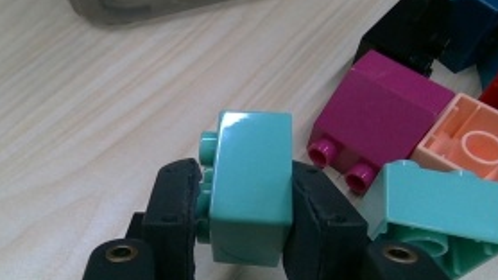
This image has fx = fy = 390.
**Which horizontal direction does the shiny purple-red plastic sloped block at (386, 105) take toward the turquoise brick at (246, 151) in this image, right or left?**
left

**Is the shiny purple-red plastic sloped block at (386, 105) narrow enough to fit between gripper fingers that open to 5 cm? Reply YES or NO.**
YES

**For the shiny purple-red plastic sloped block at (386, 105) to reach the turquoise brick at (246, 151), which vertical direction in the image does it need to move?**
down

